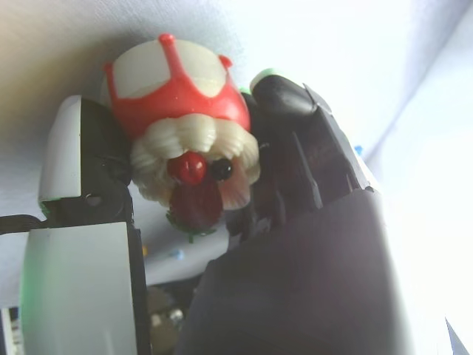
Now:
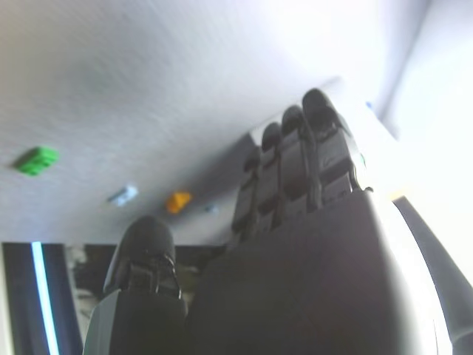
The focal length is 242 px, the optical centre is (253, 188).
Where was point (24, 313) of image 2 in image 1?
out of view
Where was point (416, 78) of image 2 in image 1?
[416, 125]
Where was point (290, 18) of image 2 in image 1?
[274, 61]
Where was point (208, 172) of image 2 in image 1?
[168, 226]
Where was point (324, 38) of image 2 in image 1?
[319, 85]
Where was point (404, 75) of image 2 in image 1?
[402, 121]
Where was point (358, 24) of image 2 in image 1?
[361, 69]
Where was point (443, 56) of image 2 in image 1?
[453, 109]
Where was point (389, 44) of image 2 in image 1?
[392, 90]
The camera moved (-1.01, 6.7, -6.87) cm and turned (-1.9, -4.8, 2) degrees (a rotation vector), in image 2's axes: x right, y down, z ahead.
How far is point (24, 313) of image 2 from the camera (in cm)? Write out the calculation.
In image 1: out of view, so can't triangulate
Estimated depth ≈ 45.8 cm
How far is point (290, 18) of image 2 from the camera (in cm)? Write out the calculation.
In image 1: (274, 61)
Lens distortion: small
With the camera's turn undone = (274, 61) rotated by (1.9, 4.8, -2) degrees = (290, 48)
Disparity in y = 48 - 18 = 30 px
Pixels from centre = 48 - 188 = -140 px
Depth = (focal length × move down - pixels from centre × move ahead) / disparity = (242 × 6.7 - (-140) × (-6.87)) / 30 = (1621.4 - 961.8) / 30 = 659.6 / 30 = 22.0 cm
